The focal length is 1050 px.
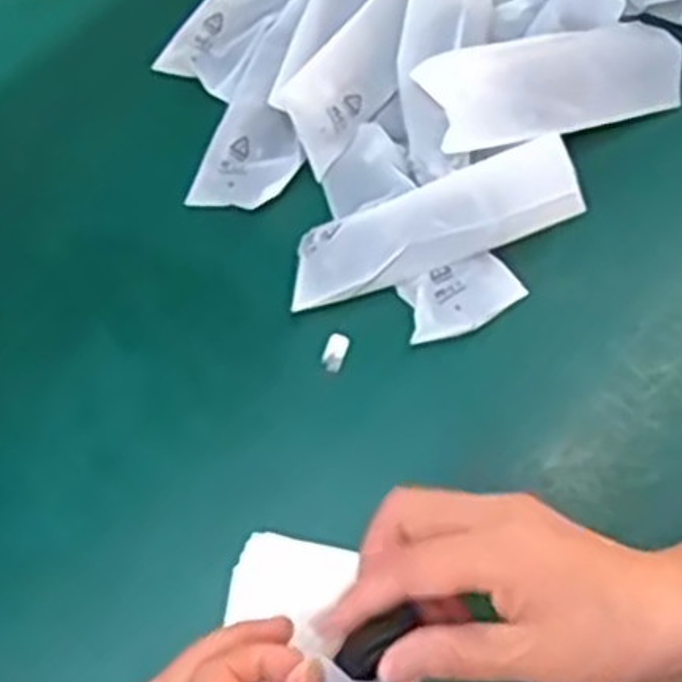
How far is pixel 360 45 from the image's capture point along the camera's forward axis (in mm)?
566

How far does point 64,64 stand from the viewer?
24.81 inches

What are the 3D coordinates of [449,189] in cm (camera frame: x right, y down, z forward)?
(5.5, -7.7, 53.1)

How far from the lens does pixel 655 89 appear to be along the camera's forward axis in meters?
0.585

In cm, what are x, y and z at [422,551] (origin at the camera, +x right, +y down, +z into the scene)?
(3.1, 8.0, 40.6)

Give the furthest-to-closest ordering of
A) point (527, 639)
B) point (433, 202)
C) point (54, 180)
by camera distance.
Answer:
point (54, 180) > point (433, 202) > point (527, 639)

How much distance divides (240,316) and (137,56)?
17.8 centimetres

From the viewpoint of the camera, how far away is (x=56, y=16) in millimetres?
645

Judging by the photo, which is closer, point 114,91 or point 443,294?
point 443,294

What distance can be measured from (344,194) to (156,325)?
4.96 inches

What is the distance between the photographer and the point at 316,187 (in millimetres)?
588

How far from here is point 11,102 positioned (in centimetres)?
62.2

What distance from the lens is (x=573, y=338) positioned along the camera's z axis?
1.852ft

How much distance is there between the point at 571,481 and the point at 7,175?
0.359 meters

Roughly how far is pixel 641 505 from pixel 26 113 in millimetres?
410

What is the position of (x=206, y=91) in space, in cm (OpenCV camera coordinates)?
(-7.7, -14.4, 60.4)

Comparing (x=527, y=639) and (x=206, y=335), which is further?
(x=206, y=335)

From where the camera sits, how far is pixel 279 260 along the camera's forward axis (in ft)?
1.899

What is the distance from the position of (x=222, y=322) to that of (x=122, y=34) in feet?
0.660

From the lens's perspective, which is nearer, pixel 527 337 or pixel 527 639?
pixel 527 639

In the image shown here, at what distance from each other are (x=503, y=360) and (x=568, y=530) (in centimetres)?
16.5

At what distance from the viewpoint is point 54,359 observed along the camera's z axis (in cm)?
57.2

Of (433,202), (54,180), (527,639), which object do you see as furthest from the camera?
(54,180)
